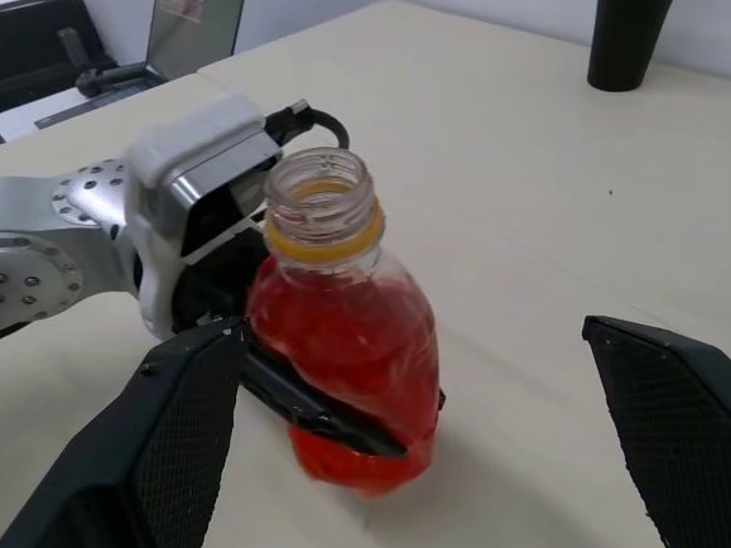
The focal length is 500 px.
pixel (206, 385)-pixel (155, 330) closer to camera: Pixel (206, 385)
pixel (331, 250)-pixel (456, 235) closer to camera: Pixel (331, 250)
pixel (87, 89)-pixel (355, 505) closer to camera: Pixel (355, 505)
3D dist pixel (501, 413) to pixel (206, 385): 241 millimetres
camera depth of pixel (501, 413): 288 millimetres
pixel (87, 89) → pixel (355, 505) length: 1132 millimetres
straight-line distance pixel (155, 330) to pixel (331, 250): 108 millimetres
